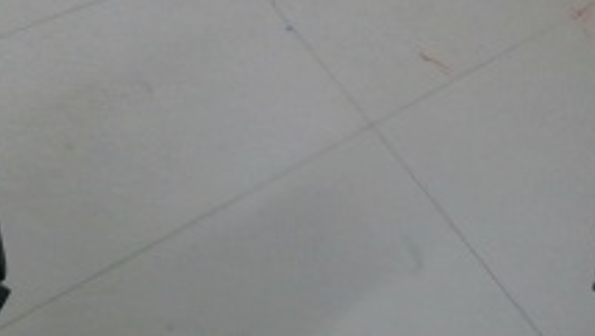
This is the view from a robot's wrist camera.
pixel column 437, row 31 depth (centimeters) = 25
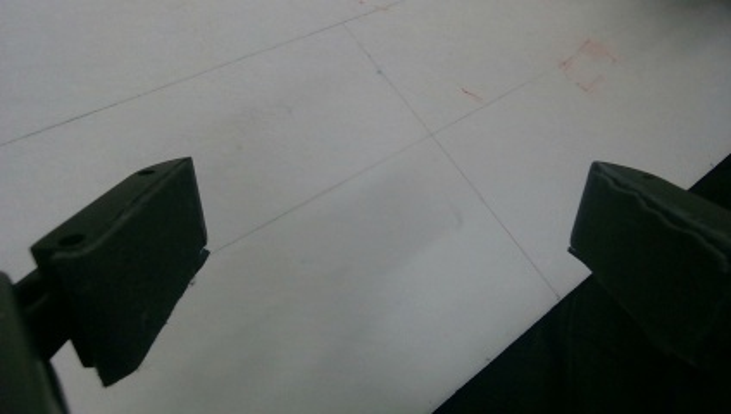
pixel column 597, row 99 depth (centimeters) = 24
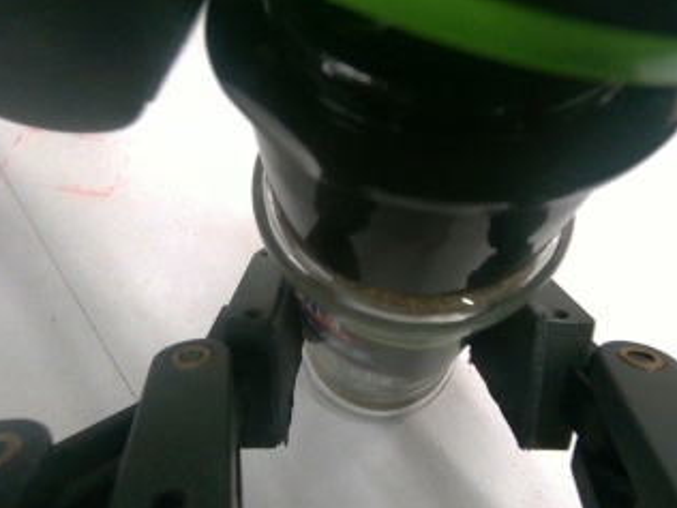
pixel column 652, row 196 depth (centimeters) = 15
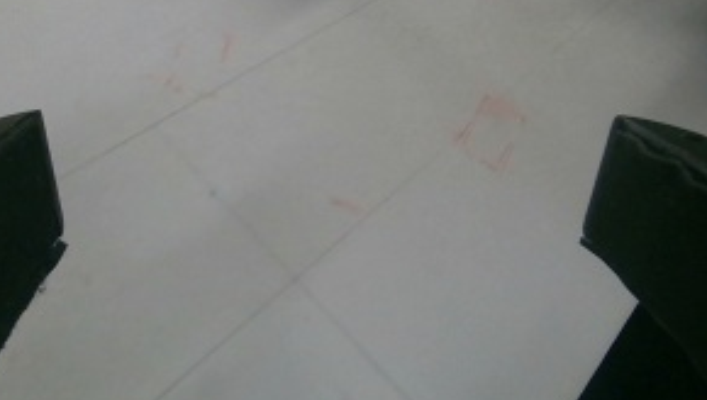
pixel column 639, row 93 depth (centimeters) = 33
